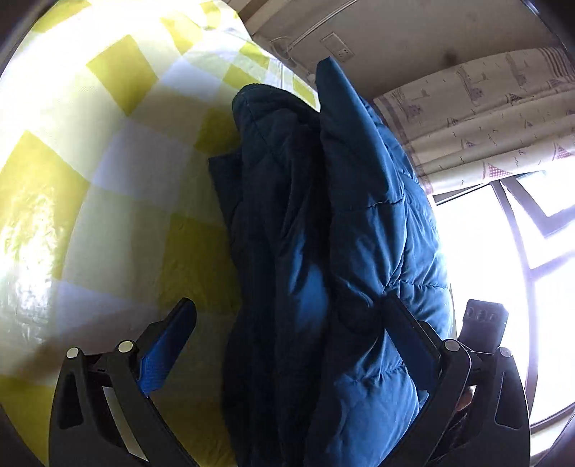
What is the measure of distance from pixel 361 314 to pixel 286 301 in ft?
0.11

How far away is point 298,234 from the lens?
0.330ft

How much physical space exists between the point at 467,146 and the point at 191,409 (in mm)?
984

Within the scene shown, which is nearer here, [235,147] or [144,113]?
[144,113]

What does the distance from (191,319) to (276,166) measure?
91mm

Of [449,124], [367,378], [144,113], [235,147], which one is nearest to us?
[367,378]

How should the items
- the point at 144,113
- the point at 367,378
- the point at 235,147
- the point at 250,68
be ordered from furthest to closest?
the point at 250,68, the point at 235,147, the point at 144,113, the point at 367,378

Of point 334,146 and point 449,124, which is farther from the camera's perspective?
point 449,124

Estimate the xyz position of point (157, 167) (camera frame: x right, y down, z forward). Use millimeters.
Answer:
(-83, -44, 118)

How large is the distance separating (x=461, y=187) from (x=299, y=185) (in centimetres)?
80.4

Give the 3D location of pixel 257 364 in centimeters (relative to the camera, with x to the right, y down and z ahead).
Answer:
(-1.7, 6.7, 10.4)

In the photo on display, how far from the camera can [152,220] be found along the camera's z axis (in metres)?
0.11

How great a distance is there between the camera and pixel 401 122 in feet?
2.71

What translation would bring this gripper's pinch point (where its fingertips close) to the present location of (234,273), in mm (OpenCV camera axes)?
(-35, -12, 10)

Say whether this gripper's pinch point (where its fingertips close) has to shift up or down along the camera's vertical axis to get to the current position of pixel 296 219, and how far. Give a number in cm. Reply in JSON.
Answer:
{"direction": "up", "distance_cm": 4.3}

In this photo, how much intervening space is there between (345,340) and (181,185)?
0.13 meters

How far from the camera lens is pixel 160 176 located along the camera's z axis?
0.390 ft

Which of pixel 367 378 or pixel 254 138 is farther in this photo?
pixel 254 138

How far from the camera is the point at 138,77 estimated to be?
10.1 cm

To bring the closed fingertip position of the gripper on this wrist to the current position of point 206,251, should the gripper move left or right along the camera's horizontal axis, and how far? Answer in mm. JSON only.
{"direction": "left", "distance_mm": 51}

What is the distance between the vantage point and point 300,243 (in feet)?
0.33

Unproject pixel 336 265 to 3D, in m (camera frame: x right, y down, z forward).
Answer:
(0.021, 0.012, 0.099)

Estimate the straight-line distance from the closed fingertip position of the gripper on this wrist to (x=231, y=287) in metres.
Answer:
0.04

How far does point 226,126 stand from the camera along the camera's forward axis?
0.17m

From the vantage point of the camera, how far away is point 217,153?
158 mm

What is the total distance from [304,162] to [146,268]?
101 millimetres

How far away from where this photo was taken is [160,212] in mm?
114
